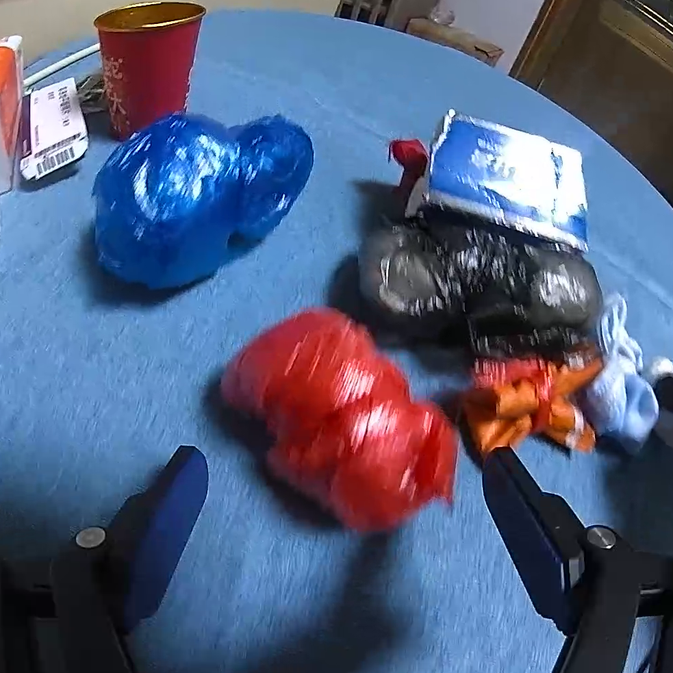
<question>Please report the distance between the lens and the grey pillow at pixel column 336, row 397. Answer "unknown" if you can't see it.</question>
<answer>unknown</answer>
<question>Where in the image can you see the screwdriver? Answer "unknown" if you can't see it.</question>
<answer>unknown</answer>
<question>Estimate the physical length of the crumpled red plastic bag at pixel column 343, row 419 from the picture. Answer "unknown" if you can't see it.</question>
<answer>0.072m</answer>
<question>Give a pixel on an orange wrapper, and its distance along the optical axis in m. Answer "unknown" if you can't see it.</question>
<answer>column 528, row 406, 0.150m</answer>
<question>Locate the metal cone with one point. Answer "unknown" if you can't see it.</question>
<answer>unknown</answer>
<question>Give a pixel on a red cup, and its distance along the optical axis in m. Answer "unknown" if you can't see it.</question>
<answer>column 148, row 63, 0.176m</answer>
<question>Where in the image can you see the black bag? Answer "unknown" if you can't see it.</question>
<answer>column 480, row 281</answer>
